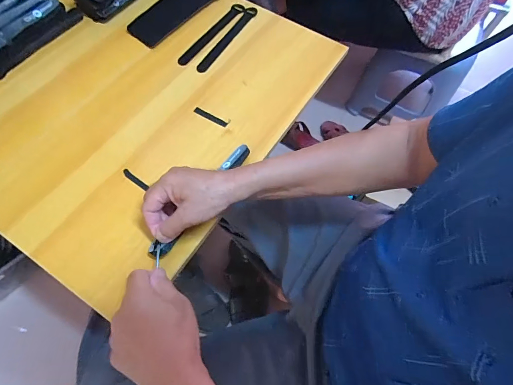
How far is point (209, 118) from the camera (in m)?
0.52
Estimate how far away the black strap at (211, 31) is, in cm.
60.8
